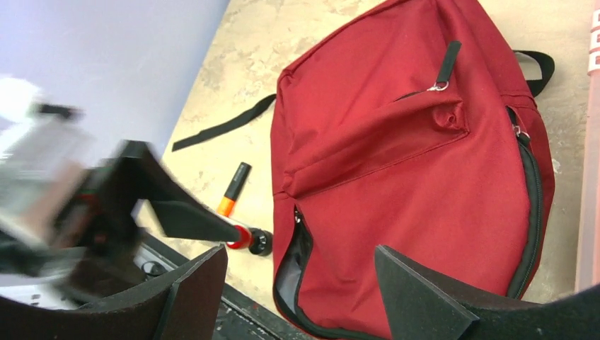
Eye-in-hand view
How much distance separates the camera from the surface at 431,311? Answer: 3.2 inches
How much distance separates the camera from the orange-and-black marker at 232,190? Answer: 22.4 inches
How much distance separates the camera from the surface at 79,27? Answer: 24.5 inches
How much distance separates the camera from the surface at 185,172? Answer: 27.5 inches
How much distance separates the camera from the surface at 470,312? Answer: 2.5 inches
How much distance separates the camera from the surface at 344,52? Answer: 16.4 inches
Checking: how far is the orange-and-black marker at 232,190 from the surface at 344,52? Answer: 12.3 inches
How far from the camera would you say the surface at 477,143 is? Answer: 10.5 inches
